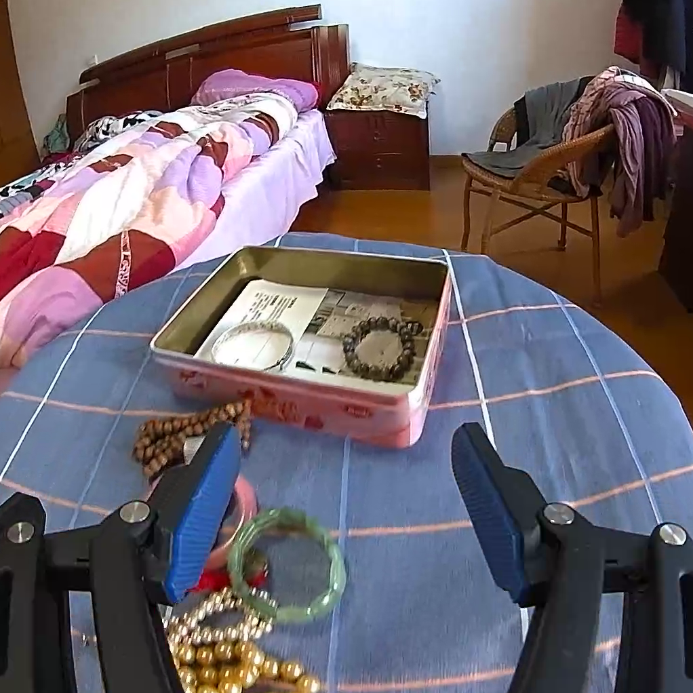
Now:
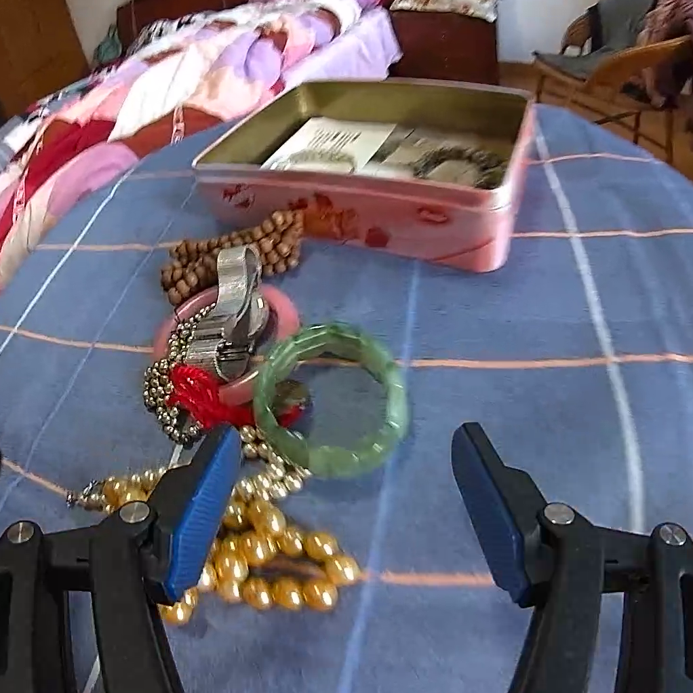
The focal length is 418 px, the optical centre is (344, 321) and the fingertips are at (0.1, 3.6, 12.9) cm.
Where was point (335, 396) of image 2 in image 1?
[290, 561]
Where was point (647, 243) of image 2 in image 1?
[549, 402]
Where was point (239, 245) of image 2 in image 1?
[200, 434]
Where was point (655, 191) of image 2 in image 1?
[560, 344]
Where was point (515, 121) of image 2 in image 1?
[435, 287]
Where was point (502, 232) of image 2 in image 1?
[417, 418]
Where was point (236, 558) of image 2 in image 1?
[232, 682]
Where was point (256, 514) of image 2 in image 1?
[241, 651]
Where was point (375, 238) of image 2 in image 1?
[313, 423]
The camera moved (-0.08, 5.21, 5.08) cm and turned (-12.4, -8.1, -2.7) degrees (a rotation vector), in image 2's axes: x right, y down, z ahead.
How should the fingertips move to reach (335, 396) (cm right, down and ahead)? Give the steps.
In image 1: (290, 561)
Lens distortion: too large to triangulate
Depth ≈ 17.4 cm
Right of the camera = (x − centre x) × depth ÷ focal length = (335 − 344) × 17.4 ÷ 418 = -0.4 cm
Down from the camera = (y − centre y) × depth ÷ focal length = (396 − 321) × 17.4 ÷ 418 = 3.1 cm
From the fingertips = (right, down, depth) − fingertips = (-0.4, 3.1, 17.4) − (0.1, 3.6, 12.9) = (-0.5, -0.5, 4.5) cm
Between the fingers? no
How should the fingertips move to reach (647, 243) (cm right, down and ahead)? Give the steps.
In image 1: (549, 402)
Lens distortion: too large to triangulate
Depth ≈ 19.2 cm
Right of the camera ≈ 17.6 cm
Down from the camera ≈ -4.5 cm
From the fingertips = (right, down, depth) − fingertips = (17.6, -4.5, 19.2) − (0.1, 3.6, 12.9) = (17.5, -8.1, 6.3) cm
Between the fingers? no
